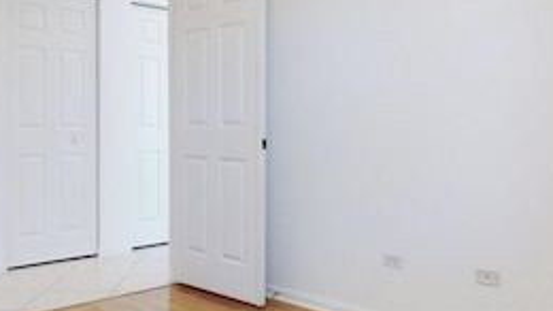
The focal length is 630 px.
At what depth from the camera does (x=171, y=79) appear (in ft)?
13.5

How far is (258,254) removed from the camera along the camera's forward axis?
3667 mm

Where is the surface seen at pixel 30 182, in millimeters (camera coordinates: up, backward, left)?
(-194, -4648, 1838)

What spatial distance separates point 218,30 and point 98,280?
188cm

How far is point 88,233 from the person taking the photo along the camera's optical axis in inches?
197

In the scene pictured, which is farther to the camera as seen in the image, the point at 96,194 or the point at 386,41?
the point at 96,194

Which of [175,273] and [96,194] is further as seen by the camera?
[96,194]

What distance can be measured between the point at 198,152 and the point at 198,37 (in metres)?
0.72

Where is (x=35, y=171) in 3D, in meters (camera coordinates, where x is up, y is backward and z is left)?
(-0.12, -4.67, 1.82)

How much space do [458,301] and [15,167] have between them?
3.17m

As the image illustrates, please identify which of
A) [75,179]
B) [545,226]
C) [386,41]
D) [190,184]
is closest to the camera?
[545,226]

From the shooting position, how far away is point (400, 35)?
10.6 feet

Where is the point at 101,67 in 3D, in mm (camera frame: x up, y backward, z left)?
(709, -4961, 1407)

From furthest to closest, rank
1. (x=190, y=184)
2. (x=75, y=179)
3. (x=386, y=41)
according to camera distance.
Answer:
(x=75, y=179) → (x=190, y=184) → (x=386, y=41)

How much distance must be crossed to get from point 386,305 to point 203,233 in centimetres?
122

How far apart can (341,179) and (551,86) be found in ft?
3.99

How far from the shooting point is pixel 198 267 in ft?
13.2

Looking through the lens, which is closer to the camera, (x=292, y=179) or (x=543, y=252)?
(x=543, y=252)

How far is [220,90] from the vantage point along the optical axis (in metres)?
3.81

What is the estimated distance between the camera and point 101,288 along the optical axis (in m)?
4.08

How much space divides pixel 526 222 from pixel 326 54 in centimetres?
138

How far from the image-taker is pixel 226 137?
3789mm

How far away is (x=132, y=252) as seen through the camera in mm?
5225
